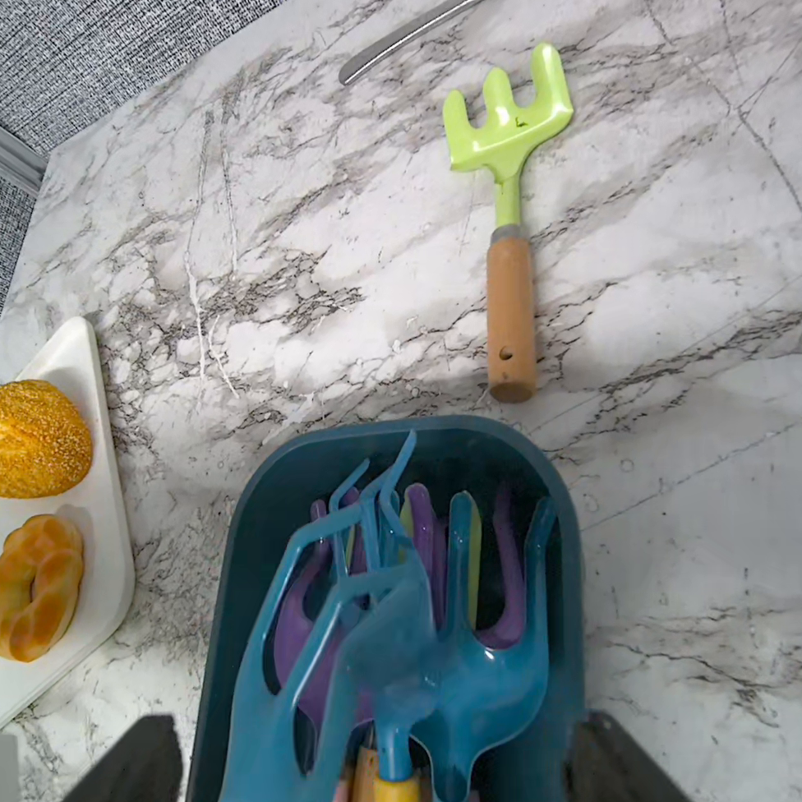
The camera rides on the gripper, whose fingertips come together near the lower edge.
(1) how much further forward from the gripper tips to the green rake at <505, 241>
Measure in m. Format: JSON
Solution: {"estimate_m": 0.239}
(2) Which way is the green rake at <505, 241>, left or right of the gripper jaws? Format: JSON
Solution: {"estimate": "right"}
